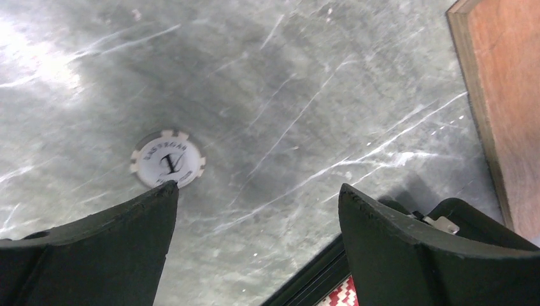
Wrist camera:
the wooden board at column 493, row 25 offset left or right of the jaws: 15.4 centimetres to the right.
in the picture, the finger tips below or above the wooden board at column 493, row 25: Below.
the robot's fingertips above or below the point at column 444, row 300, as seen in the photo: Above.
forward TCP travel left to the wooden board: 10.1 centimetres.
